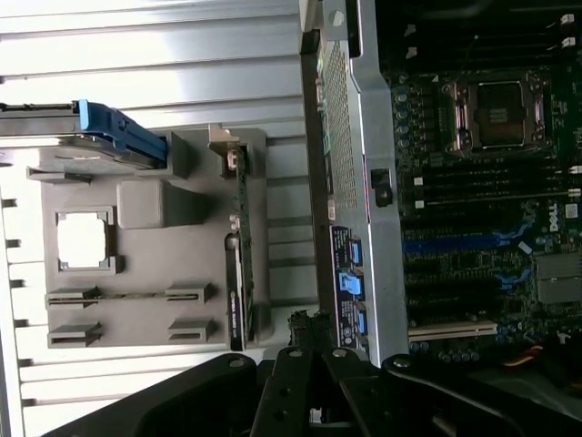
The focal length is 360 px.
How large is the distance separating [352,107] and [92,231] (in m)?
0.265

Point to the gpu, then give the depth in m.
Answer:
(238, 274), 0.273 m

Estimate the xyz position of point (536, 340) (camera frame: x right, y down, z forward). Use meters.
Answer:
(0.233, 0.112, 0.335)

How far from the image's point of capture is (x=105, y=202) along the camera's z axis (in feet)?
1.130

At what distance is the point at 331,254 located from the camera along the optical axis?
0.338m

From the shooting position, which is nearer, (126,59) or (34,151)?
(34,151)

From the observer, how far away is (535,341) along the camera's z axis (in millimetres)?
334

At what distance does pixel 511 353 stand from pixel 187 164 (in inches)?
14.01

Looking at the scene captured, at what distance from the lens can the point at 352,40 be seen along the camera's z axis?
200 millimetres

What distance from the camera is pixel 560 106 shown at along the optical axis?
1.095ft

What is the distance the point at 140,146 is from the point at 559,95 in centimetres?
37.5

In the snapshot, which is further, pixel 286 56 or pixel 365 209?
pixel 286 56

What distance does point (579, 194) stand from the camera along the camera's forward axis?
313mm

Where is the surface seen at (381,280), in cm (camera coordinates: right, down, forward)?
(4.7, 3.0, 18.6)

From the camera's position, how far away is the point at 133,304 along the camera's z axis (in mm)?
346

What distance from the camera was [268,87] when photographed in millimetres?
349

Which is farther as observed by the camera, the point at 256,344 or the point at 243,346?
the point at 256,344

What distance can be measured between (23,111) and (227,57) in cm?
20.2
